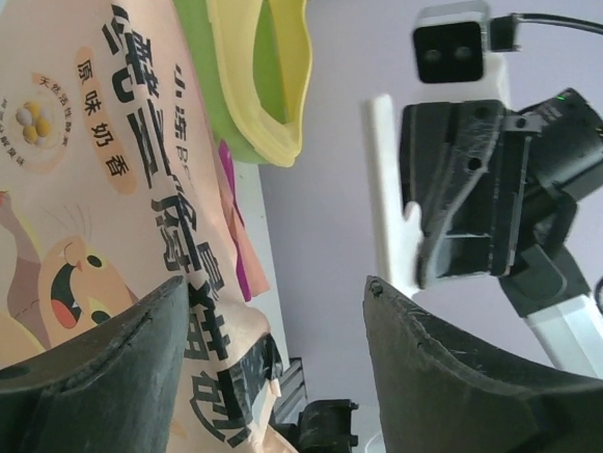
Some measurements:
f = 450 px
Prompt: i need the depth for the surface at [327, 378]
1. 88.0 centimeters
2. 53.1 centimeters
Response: 1

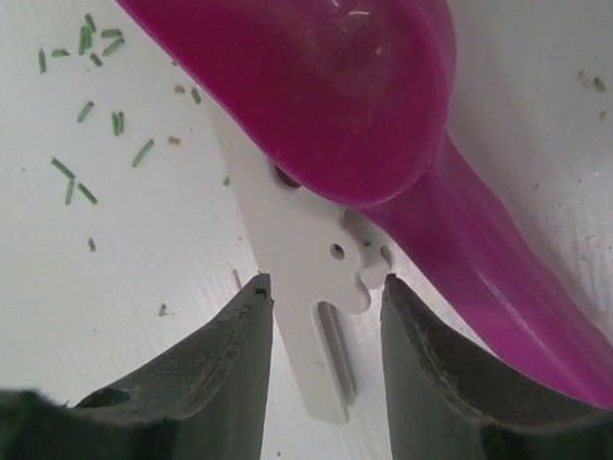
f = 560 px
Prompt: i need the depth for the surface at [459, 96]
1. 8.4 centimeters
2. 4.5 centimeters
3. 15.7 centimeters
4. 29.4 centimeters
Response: 3

